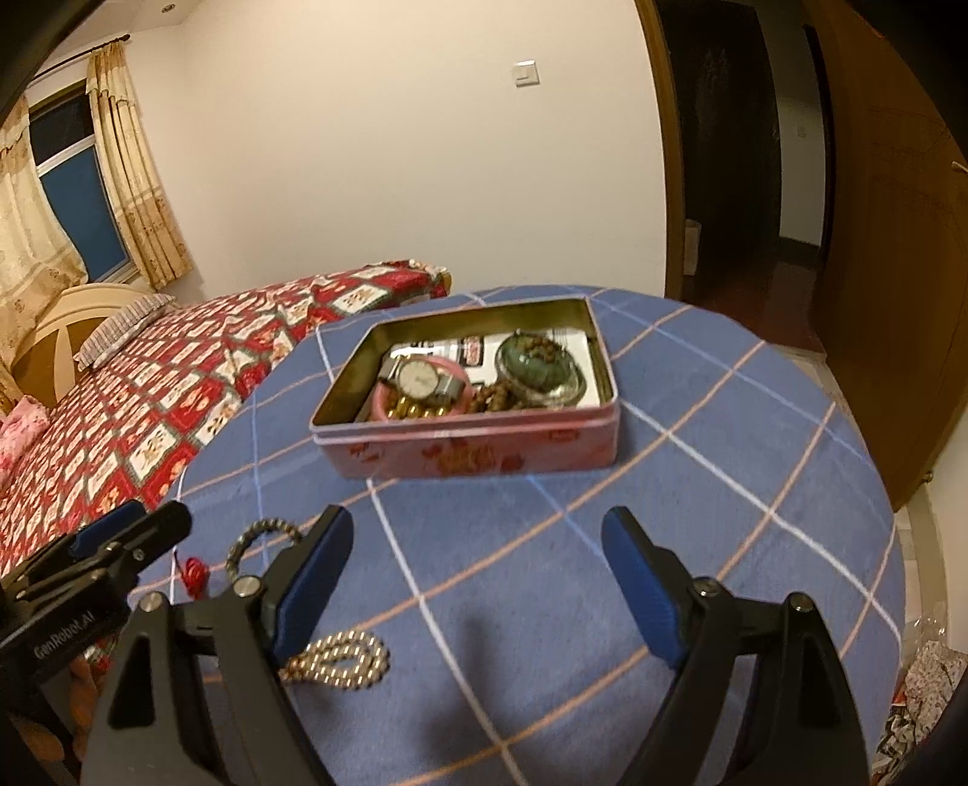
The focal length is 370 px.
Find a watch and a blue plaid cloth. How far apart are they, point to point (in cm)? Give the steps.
Watch: at (415, 378), depth ~ 26.4 cm
Blue plaid cloth: at (522, 675), depth ~ 13.4 cm
Gap across the image ~ 15.6 cm
Depth gap = 26.4 - 13.4 = 13.0 cm
Straight-line distance = sqrt(gap across the image**2 + depth gap**2) = sqrt(15.6**2 + 13.0**2) = 20.3 cm
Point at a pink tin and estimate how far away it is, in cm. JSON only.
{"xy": [573, 438], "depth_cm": 20.0}
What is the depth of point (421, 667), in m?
0.145
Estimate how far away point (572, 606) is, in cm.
15.5
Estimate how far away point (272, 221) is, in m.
1.652
